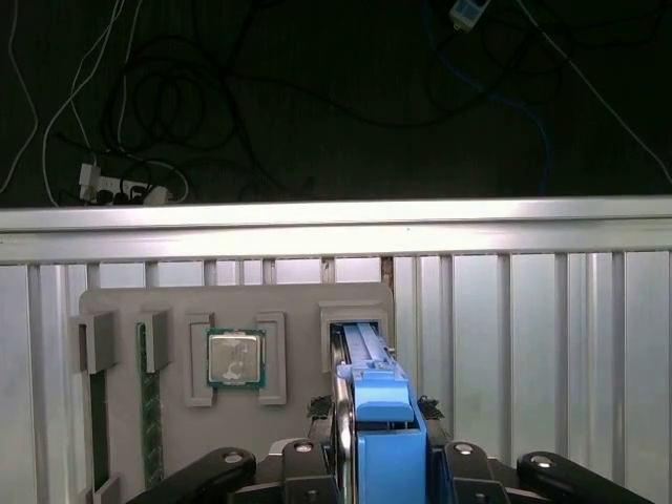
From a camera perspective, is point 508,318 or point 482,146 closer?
point 508,318

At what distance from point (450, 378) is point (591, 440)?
0.108 meters

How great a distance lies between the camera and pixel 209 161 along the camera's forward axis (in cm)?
106.5

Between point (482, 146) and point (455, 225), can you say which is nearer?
point (455, 225)

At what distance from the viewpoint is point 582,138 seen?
107.8cm

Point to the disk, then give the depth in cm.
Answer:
(378, 415), 12.4 cm

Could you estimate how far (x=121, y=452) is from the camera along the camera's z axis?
26.9 cm

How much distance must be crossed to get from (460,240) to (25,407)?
31.3cm

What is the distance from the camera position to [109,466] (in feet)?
0.882

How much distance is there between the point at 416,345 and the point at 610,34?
1213 mm

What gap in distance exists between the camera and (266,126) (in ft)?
3.477

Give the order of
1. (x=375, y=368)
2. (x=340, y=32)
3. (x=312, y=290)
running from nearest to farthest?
(x=375, y=368) → (x=312, y=290) → (x=340, y=32)

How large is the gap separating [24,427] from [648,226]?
444 mm

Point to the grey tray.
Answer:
(299, 303)

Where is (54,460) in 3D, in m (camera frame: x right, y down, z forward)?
(-0.191, 0.138, 0.278)

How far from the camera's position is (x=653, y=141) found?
1.084 metres

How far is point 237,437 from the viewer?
27.1cm

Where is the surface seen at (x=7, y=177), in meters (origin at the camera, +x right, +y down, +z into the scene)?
(-0.867, -0.209, 1.085)

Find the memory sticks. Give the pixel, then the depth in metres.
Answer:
(150, 408), 0.255 metres

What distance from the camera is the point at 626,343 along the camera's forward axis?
0.282 meters
